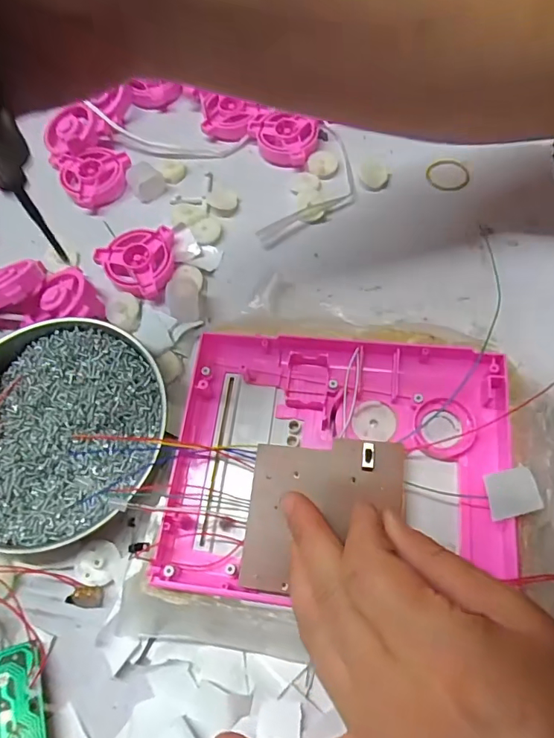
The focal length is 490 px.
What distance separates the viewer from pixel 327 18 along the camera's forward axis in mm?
180

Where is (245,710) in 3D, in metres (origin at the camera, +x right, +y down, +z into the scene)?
(-0.015, 0.162, 0.233)

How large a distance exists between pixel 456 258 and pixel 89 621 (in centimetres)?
31.8

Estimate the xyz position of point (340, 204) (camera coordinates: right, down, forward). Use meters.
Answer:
(0.047, -0.121, 0.360)

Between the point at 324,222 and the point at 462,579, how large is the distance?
0.845 ft

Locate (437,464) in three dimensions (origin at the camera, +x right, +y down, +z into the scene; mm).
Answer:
(82, 49, 250)

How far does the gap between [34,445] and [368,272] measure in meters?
0.238

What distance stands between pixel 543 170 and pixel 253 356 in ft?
0.815

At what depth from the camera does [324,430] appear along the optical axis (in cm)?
25.9

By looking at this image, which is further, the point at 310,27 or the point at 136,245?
the point at 136,245

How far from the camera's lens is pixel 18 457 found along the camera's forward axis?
0.284 m

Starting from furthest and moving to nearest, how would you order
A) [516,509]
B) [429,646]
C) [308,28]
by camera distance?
[516,509] > [308,28] > [429,646]

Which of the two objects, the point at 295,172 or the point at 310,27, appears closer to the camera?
the point at 310,27

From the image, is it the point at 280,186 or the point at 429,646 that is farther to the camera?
the point at 280,186

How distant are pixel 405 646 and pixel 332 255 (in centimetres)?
25.4

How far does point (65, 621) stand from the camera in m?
0.258

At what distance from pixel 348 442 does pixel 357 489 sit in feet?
0.076

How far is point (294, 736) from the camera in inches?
8.75

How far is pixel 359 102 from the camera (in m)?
0.217

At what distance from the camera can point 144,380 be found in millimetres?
293

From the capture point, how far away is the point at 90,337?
0.307m

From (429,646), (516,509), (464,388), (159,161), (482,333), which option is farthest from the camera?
(159,161)

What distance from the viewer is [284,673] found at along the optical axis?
23.3cm
